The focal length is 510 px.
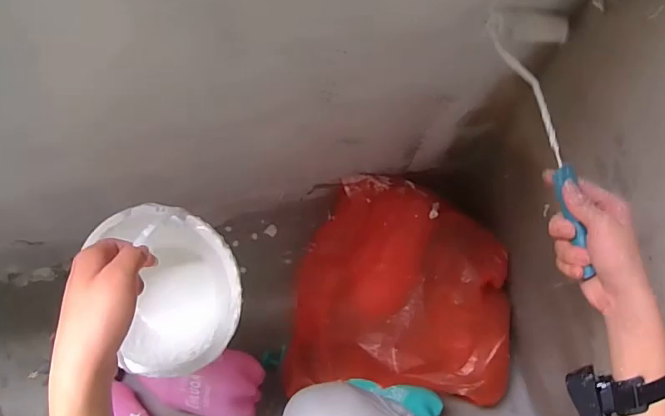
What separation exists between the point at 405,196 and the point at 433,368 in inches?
11.65

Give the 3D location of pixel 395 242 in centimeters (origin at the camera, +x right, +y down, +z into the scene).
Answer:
(10.3, 5.8, 83.5)

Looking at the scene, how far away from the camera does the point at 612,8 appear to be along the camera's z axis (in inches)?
18.82

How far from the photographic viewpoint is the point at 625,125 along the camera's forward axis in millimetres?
518

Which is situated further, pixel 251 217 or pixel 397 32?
pixel 251 217

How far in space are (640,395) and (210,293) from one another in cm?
50.3

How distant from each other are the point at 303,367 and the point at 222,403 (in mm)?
148

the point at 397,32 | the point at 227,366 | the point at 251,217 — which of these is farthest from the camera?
the point at 251,217

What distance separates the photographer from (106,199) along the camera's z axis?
0.770 meters

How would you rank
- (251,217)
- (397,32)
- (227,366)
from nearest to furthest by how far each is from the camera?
(397,32)
(227,366)
(251,217)

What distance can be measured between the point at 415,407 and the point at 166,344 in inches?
15.34

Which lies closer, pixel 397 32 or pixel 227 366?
pixel 397 32

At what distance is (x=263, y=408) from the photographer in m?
0.840

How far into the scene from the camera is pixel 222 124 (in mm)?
626

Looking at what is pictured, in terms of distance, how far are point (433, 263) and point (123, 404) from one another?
578 millimetres

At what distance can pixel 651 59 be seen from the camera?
44.2cm

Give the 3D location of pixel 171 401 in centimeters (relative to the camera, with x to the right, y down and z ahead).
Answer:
(-26.6, 32.2, 77.0)

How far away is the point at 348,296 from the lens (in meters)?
0.849

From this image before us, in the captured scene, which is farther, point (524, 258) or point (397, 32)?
point (524, 258)

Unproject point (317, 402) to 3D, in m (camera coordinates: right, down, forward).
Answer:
(-0.022, 0.245, 0.611)

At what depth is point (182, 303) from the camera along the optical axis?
636 mm

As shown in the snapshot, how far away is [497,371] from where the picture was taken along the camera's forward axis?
81.8cm

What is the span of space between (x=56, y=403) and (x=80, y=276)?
0.096 m
